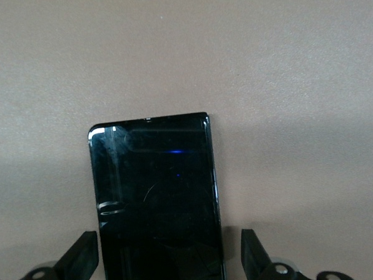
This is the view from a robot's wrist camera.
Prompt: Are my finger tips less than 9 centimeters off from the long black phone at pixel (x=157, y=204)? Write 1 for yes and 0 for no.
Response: 1

